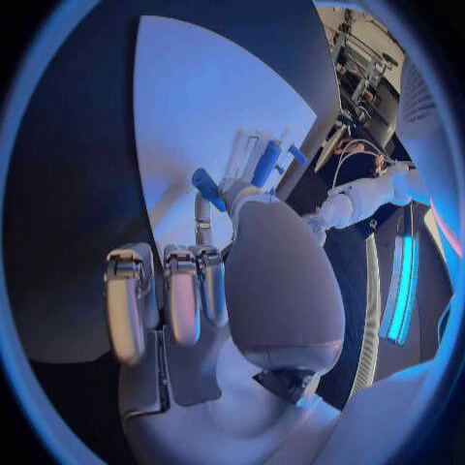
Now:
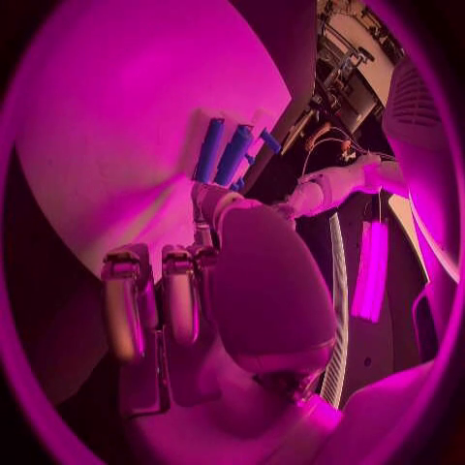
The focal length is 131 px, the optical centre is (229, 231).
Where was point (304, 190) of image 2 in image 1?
[334, 202]
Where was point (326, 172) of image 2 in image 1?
[356, 184]
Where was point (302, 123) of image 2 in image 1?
[335, 138]
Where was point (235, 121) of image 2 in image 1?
[268, 138]
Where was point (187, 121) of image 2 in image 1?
[232, 139]
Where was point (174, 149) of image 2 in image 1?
[222, 159]
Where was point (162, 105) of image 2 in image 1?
[216, 127]
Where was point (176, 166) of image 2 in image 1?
[223, 171]
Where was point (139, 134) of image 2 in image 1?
[202, 145]
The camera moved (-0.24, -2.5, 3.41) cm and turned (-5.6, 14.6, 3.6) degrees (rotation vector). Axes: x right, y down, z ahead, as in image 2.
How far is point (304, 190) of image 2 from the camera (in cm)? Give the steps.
Match in image 1: (334, 202)
Lens distortion: too large to triangulate
Estimated depth ≈ 35.3 cm
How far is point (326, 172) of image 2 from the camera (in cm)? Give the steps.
Match in image 1: (356, 184)
Lens distortion: too large to triangulate
Estimated depth ≈ 36.0 cm
